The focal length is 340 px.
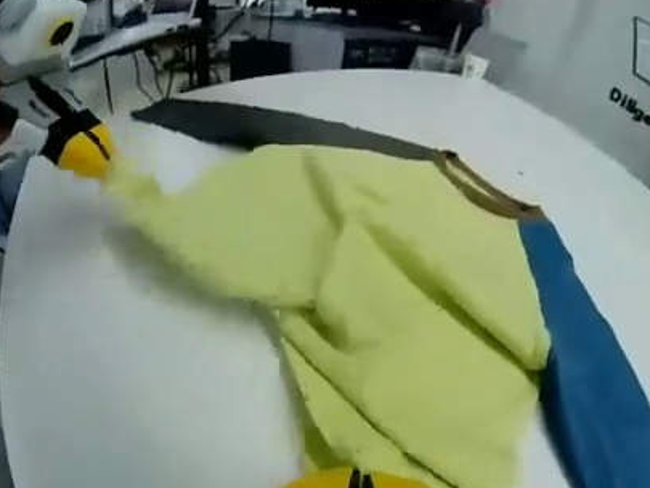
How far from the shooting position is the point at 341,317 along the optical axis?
181mm

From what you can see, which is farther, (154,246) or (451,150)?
(451,150)

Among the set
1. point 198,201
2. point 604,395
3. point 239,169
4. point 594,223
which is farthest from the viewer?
point 594,223

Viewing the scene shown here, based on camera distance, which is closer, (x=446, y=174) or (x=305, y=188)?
(x=305, y=188)

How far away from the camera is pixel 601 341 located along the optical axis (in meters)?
0.20

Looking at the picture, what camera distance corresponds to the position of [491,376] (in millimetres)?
174

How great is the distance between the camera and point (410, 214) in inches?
10.94

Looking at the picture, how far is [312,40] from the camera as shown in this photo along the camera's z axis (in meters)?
2.01

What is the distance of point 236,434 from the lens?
0.476 ft

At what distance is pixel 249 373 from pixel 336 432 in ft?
0.19

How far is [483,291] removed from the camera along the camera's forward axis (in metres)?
0.22

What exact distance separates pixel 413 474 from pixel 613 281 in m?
0.31

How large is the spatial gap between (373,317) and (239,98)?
0.44 metres

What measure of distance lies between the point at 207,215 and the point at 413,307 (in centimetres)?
17.3

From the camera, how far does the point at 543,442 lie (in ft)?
0.47

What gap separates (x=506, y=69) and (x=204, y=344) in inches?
91.34

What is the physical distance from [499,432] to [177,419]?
0.580 ft

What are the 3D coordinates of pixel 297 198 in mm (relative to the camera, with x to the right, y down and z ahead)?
(-23, -39, 286)

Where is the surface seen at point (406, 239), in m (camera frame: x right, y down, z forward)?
(0.057, -0.004, 0.236)

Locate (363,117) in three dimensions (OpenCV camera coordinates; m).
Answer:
(0.051, -0.181, 0.457)

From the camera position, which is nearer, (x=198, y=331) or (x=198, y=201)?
(x=198, y=331)

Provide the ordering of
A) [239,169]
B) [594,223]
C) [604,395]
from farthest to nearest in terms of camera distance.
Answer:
[594,223], [239,169], [604,395]

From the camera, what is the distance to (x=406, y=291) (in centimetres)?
21.9
